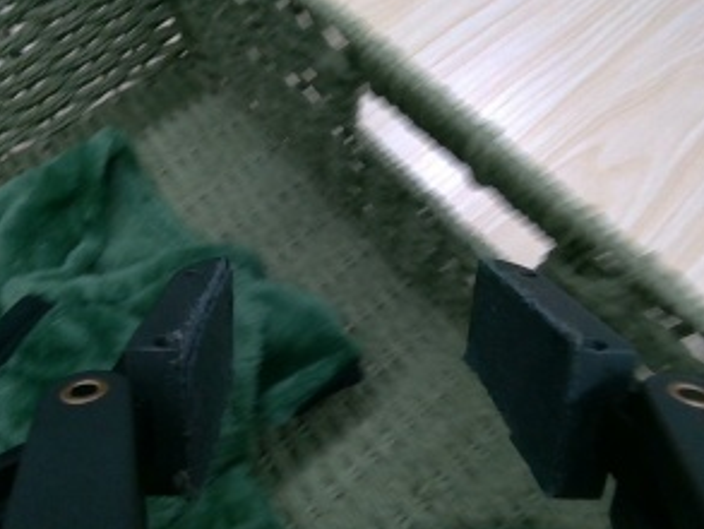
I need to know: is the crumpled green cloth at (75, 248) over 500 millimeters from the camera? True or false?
false
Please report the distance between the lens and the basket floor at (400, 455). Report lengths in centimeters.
I'd estimate 21.9 centimeters.
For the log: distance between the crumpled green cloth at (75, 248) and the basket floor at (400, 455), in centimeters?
The distance is about 17.0 centimeters.
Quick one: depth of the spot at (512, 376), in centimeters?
Around 9.0 centimeters.
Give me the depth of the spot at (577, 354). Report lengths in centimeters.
Maybe 7.4 centimeters.
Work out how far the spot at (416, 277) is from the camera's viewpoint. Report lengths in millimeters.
About 235 millimeters from the camera.
